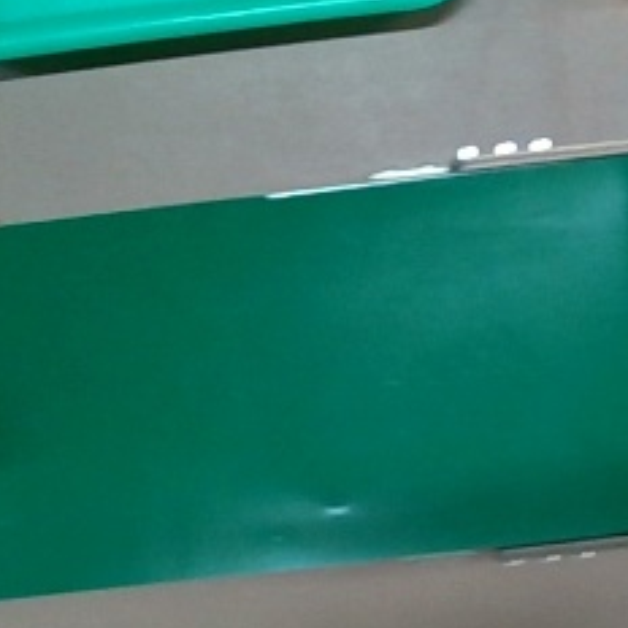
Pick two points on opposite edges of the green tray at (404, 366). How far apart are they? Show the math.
Physical span: about 14.6 cm
Edge pixels: (103, 217), (140, 583)
Span in the image = sqrt((140 - 103)^2 + (583 - 217)^2) = 368 px
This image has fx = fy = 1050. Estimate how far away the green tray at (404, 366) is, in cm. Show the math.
Depth = focal length * physical span / span in the image = 1050 * 14.6 / 368 = 41.7 cm
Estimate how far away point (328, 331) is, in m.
0.411
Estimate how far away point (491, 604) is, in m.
0.493
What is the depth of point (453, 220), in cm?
40.8
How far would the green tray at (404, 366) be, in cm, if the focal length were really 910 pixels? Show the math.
Depth = focal length * physical span / span in the image = 910 * 14.6 / 368 = 36.1 cm
